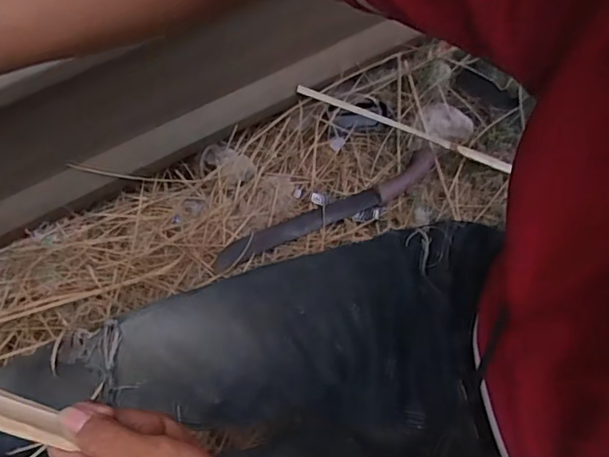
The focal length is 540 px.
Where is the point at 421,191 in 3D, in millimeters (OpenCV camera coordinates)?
(201, -63, 932)

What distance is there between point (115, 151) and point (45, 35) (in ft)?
1.758

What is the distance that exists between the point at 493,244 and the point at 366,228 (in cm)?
36.0

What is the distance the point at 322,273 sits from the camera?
1.839ft

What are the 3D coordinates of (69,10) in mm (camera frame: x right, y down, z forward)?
(-132, -122, 303)

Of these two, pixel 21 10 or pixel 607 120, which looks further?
pixel 21 10

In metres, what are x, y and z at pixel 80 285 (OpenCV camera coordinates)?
(-0.339, 0.086, 0.804)

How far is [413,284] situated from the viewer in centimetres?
52.2

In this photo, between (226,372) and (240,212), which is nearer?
(226,372)

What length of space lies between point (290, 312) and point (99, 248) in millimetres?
412

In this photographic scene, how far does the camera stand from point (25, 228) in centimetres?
80.4

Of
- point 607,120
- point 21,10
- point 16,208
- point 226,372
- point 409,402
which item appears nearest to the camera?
point 607,120

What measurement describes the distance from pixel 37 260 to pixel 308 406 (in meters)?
0.510

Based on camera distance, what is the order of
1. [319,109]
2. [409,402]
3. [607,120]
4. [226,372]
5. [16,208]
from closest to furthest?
[607,120] → [409,402] → [226,372] → [16,208] → [319,109]

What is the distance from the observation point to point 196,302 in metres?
0.579

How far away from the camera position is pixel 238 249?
2.769 feet

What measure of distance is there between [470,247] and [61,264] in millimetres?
596

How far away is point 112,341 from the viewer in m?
0.572

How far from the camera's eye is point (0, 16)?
0.971 ft

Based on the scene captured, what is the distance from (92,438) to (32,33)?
231 mm

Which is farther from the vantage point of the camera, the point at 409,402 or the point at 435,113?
the point at 435,113

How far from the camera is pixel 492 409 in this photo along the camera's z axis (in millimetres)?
436

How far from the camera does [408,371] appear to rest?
0.490m
